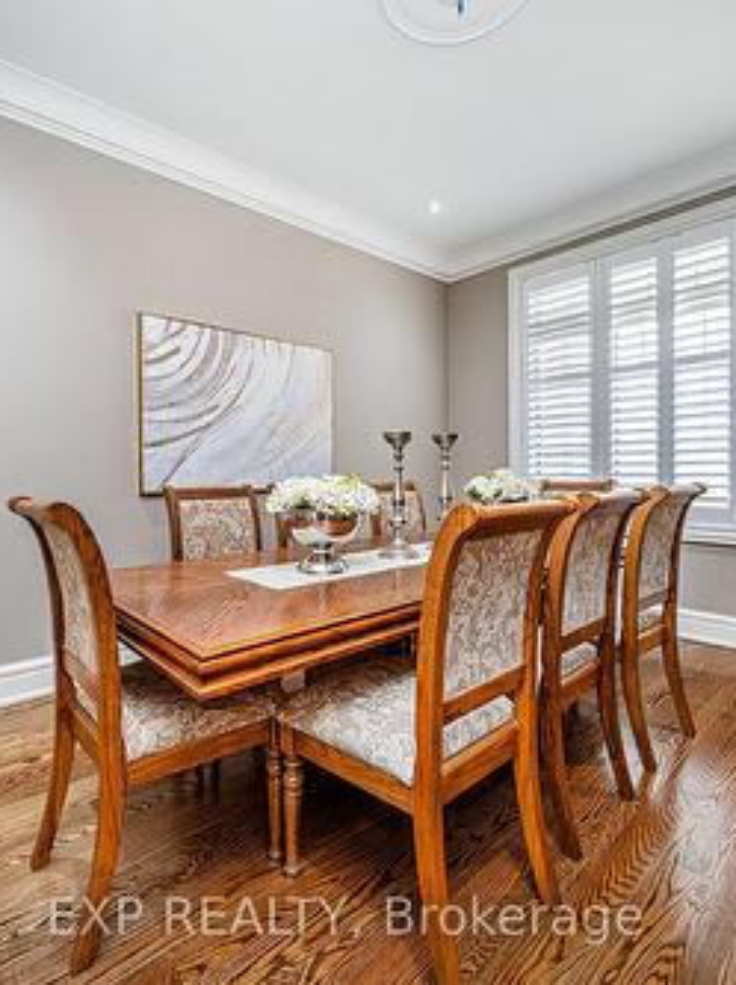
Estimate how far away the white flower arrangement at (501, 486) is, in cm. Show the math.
Edges: (462, 491), (539, 485)
True span ~ 33.2 cm
Span in pixels = sqrt((539 - 462)**2 + (491 - 485)**2) = 77 px
Focal length ~ 580 px
Distance from the camera = focal length * true span / span in pixels = 580 * 33.2 / 77 = 250.1 cm
